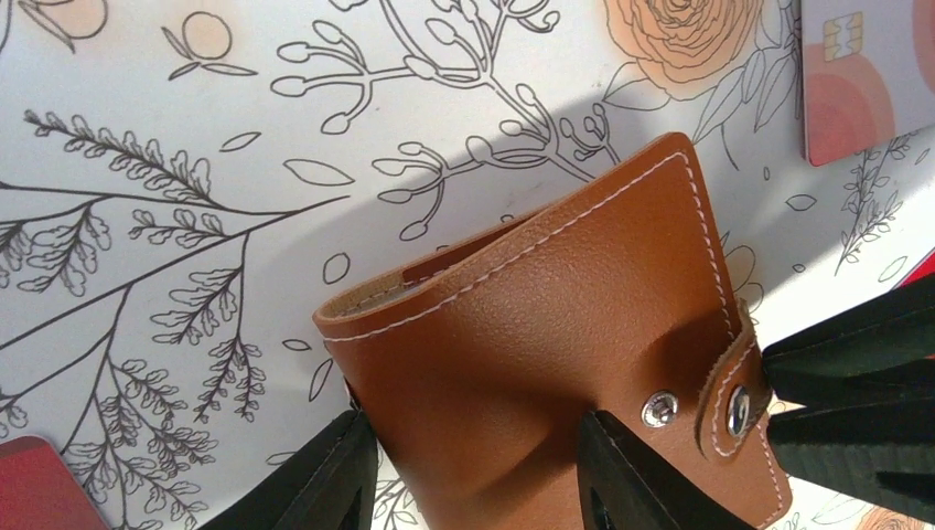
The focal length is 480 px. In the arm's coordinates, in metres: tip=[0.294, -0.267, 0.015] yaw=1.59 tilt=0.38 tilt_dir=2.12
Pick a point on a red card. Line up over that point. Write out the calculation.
Red card: at (43, 499)
Where the gripper would land: (478, 436)
Error right in the image ≈ -0.076 m
Error up in the image ≈ -0.002 m
Image right, in the arm's axes = (cos(yaw), sin(yaw)) = (cos(1.59), sin(1.59)) = (-0.019, 1.000)
Image up, in the arm's axes = (-sin(yaw), cos(yaw)) = (-1.000, -0.019)
Move = error right * image right + error up * image up = -0.076 * (-0.019, 1.000) + (-0.002) * (-1.000, -0.019) = (0.003, -0.076) m
New position = tip + move = (0.294, -0.267) + (0.003, -0.076) = (0.297, -0.343) m
Distance to move = sqrt(0.003^2 + (-0.076)^2) = 0.076 m
Lined up already (within 0.02 m)? 0.076 >= 0.02, so no
